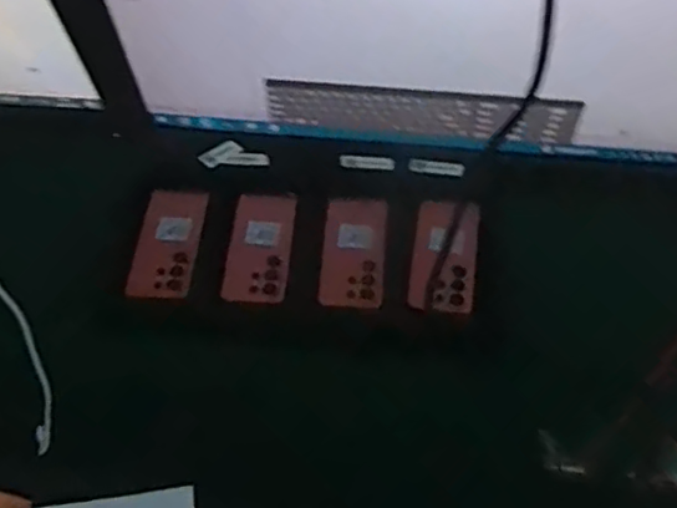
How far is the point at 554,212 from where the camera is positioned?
89.3 cm

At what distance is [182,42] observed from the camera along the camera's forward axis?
37.8cm

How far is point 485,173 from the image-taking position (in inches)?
36.86

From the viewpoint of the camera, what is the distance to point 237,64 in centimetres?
38.3

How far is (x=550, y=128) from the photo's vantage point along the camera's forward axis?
0.40 metres

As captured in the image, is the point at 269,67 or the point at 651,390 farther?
the point at 651,390

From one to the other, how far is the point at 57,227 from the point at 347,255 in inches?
13.27

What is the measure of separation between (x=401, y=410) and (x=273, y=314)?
20.1 cm

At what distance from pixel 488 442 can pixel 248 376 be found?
0.31 m

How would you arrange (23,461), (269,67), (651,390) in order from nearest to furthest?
(269,67) < (651,390) < (23,461)

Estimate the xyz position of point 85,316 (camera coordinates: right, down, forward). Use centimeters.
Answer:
(-30.0, 7.4, 88.3)

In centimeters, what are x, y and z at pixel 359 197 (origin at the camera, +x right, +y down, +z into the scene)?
(2.7, -7.4, 96.7)

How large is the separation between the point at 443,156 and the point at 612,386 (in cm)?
47.3

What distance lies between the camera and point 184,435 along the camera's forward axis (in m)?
0.92

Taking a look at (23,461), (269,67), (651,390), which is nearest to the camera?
(269,67)

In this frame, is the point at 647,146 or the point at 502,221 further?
the point at 502,221

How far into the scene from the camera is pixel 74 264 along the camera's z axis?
877 mm

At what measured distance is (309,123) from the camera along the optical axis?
417mm

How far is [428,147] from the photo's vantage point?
0.42 m

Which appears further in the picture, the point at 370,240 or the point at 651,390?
the point at 370,240

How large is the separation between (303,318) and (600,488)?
39.3cm

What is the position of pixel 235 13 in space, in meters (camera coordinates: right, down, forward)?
(-0.050, -0.116, 0.359)

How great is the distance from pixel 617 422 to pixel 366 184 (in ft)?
1.36
